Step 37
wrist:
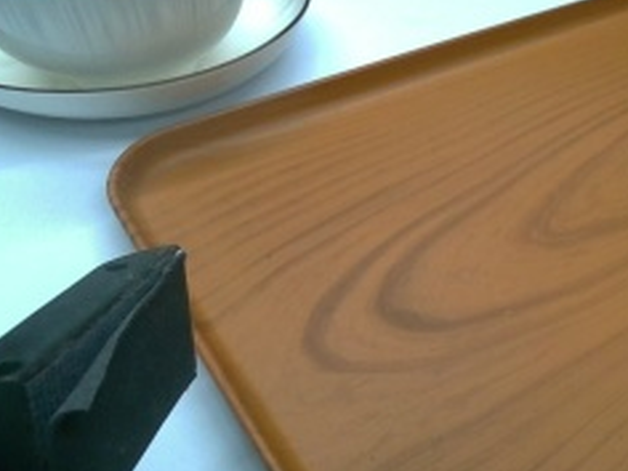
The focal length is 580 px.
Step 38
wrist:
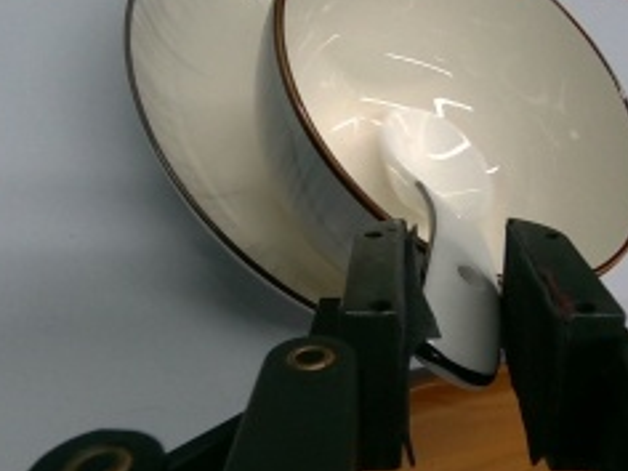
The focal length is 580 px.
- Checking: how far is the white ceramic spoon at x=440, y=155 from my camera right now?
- 191 millimetres
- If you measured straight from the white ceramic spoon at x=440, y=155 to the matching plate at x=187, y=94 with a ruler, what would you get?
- 82 millimetres
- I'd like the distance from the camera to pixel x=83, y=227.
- 170 millimetres
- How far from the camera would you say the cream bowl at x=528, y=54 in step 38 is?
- 182 millimetres
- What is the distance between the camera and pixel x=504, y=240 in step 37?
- 208 millimetres
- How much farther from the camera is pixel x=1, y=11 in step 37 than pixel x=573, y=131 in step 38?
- 36 millimetres
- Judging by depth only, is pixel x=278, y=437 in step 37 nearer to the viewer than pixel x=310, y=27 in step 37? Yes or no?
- yes
